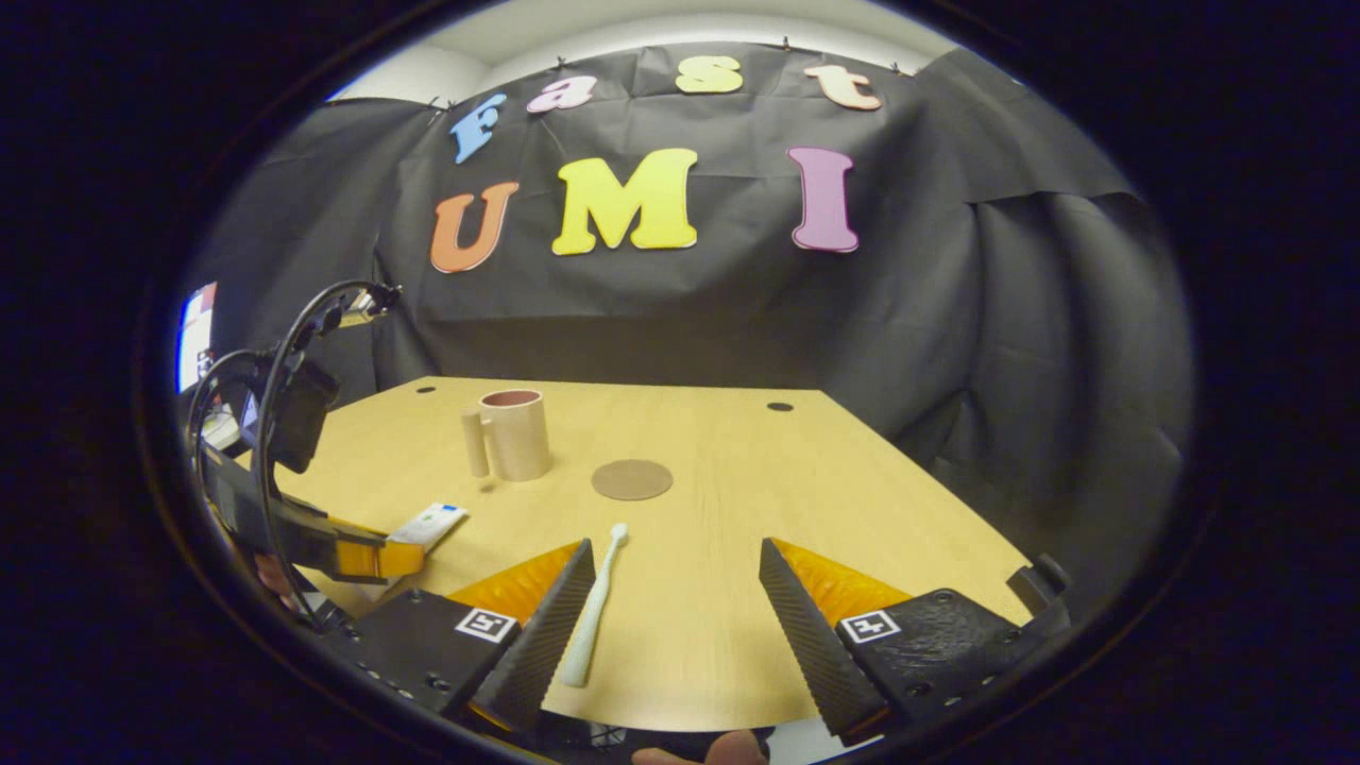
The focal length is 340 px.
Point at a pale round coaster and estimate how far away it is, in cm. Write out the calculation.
Position in the image: (630, 479)
Opposite edges: (592, 479), (672, 479)
Size in the image = 672 - 592 = 80 px
Actual size ≈ 8.5 cm
Distance from the camera = focal length * actual size / size in the image = 340 * 8.5 / 80 = 36.1 cm
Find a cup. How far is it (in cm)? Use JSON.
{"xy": [503, 426], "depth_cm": 30.8}
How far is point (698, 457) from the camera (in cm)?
40.9
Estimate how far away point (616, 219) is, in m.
0.707
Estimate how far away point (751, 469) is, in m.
0.379
